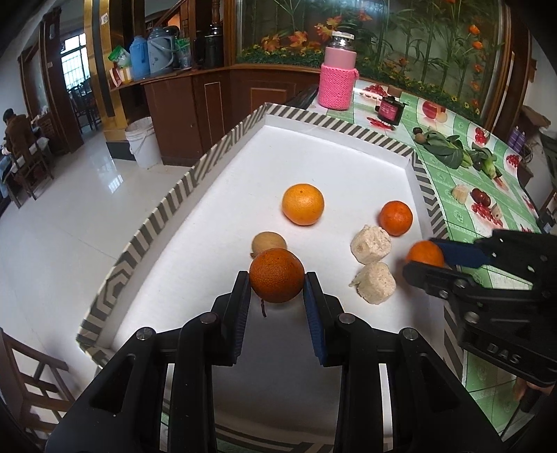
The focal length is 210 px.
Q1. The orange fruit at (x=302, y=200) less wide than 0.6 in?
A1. No.

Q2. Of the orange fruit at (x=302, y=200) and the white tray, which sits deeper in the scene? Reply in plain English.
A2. The farther one is the orange fruit.

